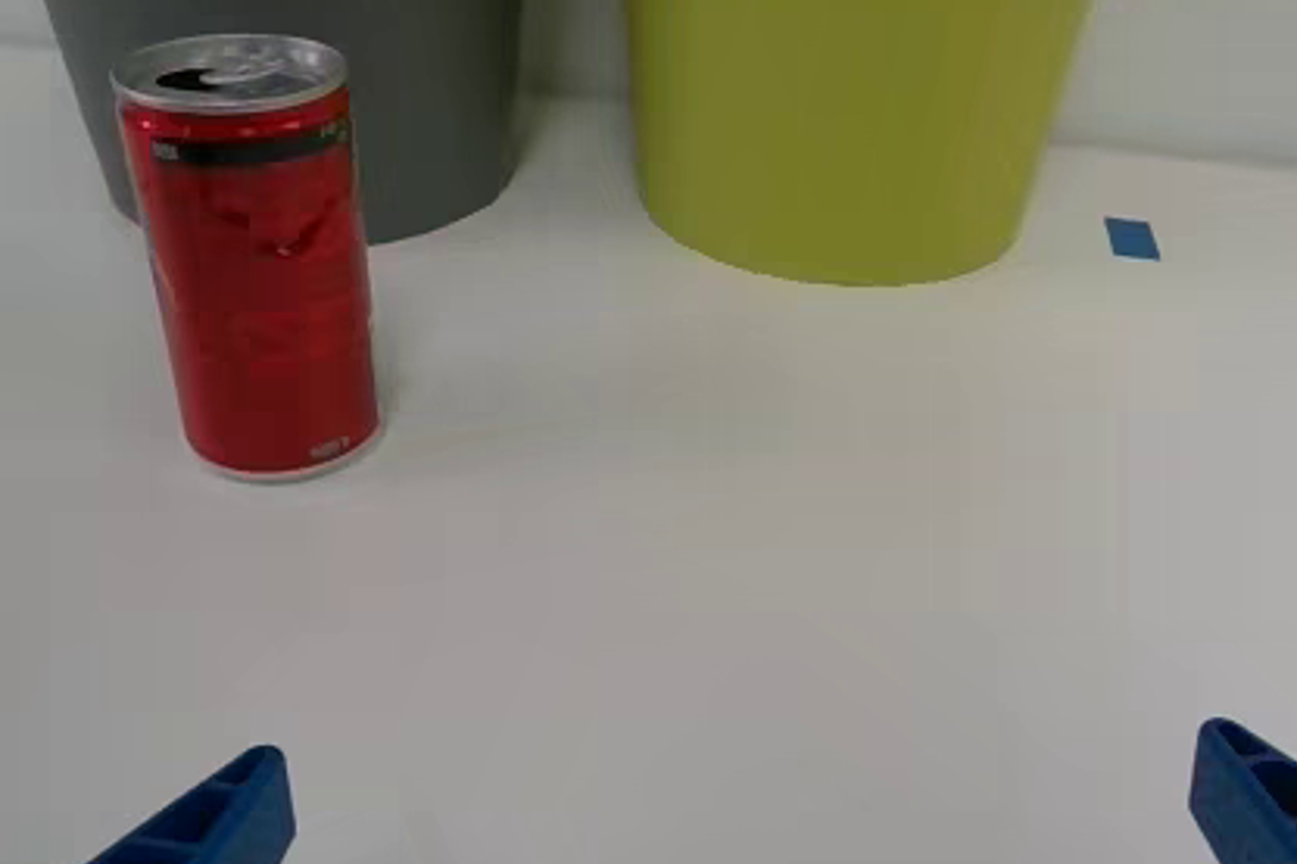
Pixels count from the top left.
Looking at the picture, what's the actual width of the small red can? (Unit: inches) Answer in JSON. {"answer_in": 2.0}
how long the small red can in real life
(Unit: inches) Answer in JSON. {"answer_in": 4.4}
